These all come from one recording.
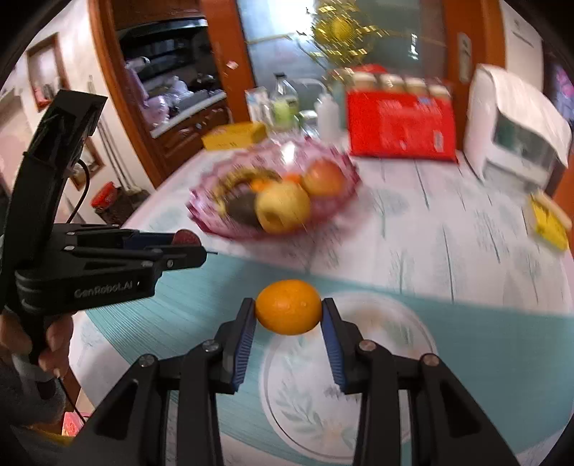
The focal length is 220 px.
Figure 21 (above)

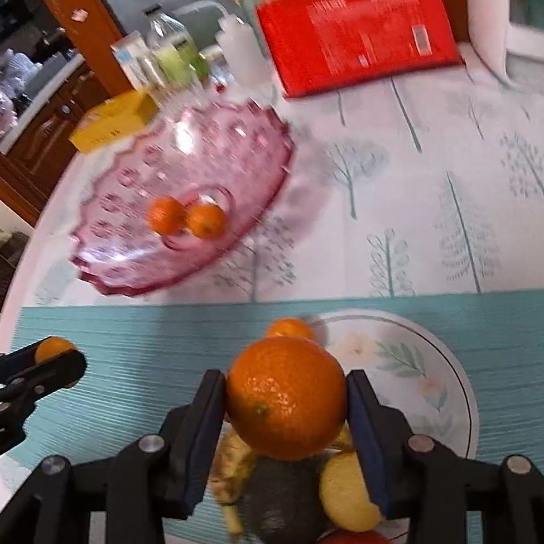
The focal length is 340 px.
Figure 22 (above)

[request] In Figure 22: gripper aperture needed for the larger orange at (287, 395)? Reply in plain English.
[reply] Probably around 1.6 in.
